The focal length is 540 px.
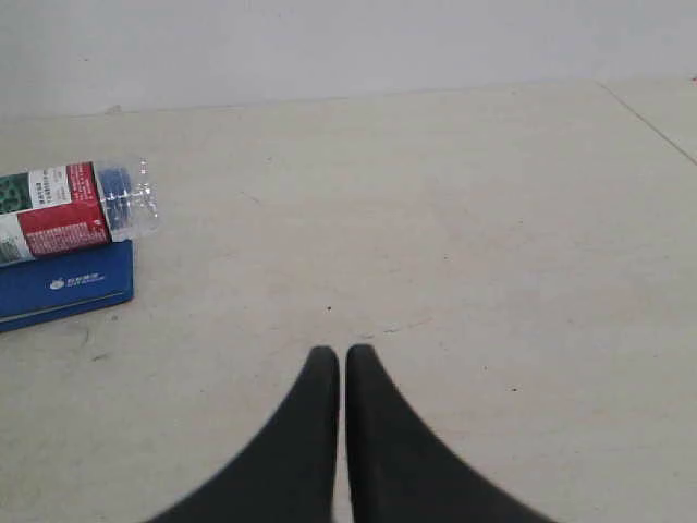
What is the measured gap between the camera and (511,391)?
307mm

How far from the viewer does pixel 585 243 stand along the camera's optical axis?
413mm

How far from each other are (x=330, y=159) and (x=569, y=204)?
8.90 inches

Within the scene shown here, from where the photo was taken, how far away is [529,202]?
0.461 metres

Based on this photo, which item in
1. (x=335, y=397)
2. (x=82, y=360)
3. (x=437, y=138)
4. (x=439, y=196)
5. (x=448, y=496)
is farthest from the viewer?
(x=437, y=138)

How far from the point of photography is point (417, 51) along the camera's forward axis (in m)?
0.623

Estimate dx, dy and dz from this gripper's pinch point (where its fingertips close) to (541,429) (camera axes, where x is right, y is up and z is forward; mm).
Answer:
(104, -70, 167)

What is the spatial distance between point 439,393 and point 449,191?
22.0cm

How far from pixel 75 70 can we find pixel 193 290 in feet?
1.210

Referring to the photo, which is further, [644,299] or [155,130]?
[155,130]

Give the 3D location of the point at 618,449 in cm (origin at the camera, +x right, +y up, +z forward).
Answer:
(13.8, -10.8, 27.7)

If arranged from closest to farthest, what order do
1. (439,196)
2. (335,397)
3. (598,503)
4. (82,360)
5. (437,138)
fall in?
(335,397) → (598,503) → (82,360) → (439,196) → (437,138)

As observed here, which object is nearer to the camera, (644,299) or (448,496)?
(448,496)

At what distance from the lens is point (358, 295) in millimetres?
376

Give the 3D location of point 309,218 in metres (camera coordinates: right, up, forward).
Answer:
(-0.032, 0.017, 0.456)

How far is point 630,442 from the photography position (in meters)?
0.279

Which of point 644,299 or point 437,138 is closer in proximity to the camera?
point 644,299

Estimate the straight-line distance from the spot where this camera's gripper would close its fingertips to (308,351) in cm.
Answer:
22.1

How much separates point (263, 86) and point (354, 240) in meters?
0.295

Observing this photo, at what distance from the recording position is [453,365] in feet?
1.062

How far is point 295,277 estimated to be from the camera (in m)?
0.395

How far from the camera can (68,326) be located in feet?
1.200

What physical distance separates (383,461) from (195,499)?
0.080 feet

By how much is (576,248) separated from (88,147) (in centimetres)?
49.5

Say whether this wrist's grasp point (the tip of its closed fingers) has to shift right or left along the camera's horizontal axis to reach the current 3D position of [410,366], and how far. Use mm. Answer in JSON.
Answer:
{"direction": "right", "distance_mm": 39}

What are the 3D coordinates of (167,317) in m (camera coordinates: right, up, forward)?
(-0.123, -0.054, 0.368)

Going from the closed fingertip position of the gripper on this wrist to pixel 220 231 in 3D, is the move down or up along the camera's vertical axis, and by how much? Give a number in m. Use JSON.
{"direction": "up", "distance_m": 0.038}
